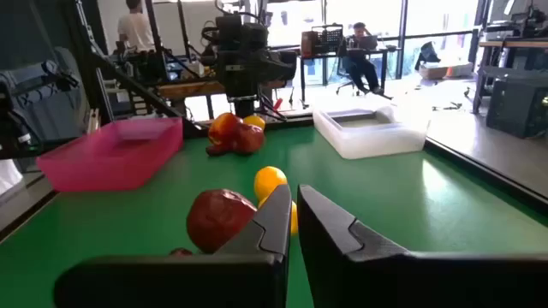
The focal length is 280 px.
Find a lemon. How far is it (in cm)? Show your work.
Location: (271, 178)
Edge pixels: (254, 190), (281, 170)
Apparent size = sqrt((281 - 254)**2 + (190 - 170)**2) = 34 px
True size ~ 4.8 cm
Depth = focal length * true size / apparent size = 280 * 4.8 / 34 = 39.5 cm
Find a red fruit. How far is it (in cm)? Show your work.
Location: (221, 213)
Edge pixels: (193, 240), (238, 194)
Apparent size = sqrt((238 - 193)**2 + (240 - 194)**2) = 64 px
True size ~ 7.0 cm
Depth = focal length * true size / apparent size = 280 * 7.0 / 64 = 30.6 cm
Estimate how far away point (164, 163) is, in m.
0.58
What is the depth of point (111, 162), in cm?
48.1
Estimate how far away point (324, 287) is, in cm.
7.2
